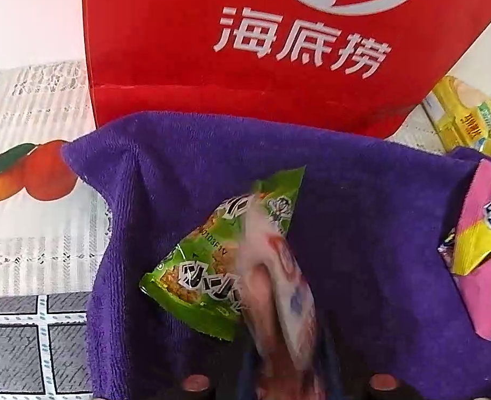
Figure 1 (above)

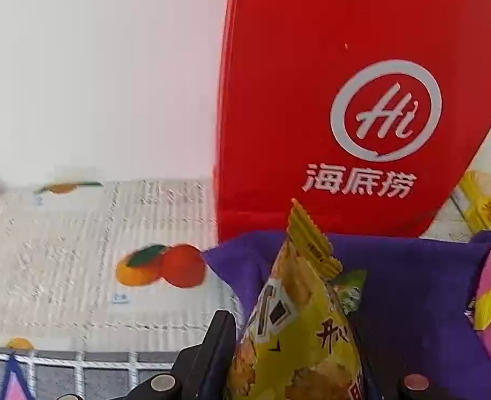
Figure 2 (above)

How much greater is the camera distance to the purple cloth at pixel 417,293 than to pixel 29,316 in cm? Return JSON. {"estimate_cm": 4.6}
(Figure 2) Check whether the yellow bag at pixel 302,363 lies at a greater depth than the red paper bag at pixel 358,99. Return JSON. {"estimate": false}
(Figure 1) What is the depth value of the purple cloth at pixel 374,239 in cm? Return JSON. {"estimate_cm": 20.6}
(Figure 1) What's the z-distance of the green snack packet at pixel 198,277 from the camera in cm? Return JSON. {"estimate_cm": 13.7}
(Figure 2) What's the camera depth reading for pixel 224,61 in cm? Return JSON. {"estimate_cm": 18.3}
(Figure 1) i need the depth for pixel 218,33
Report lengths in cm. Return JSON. {"estimate_cm": 15.0}
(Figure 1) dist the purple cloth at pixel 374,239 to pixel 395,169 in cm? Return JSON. {"estimate_cm": 5.6}
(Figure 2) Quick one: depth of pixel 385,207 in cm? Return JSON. {"estimate_cm": 27.6}
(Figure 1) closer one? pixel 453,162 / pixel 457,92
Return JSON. {"estimate": "pixel 453,162"}
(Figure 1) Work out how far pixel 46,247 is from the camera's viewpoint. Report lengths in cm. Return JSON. {"estimate_cm": 15.8}
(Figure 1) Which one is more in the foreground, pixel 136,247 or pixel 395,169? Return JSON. {"estimate": "pixel 136,247"}
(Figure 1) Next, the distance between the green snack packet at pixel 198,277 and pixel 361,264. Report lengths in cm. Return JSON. {"estimate_cm": 10.9}
